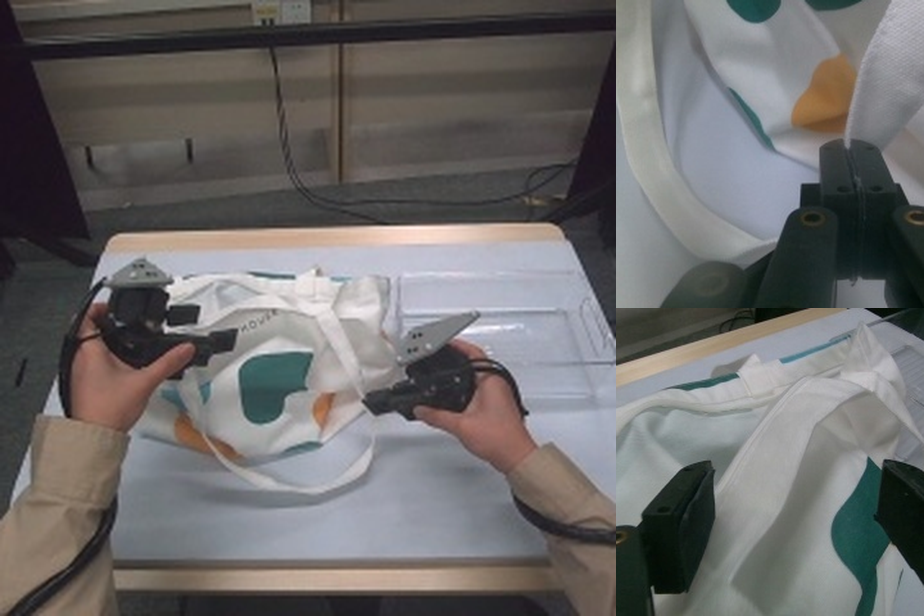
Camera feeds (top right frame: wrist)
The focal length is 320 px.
When the loop handle at (646, 154) and the white strap at (912, 52) are compared by distance to the camera, the closer is the white strap.
In camera coordinates, point (736, 220) has a depth of 17.0 centimetres.
In the real scene, the white strap at (912, 52) and the loop handle at (646, 154) are separated by 16.4 centimetres, point to point.
The camera depth at point (675, 97) is 22.3 centimetres.
The camera is separated from point (827, 86) by 16.4 centimetres.
In camera coordinates, point (719, 62) has a depth of 19.6 centimetres.
Point (783, 96) lies at roughly 17.7 centimetres from the camera.
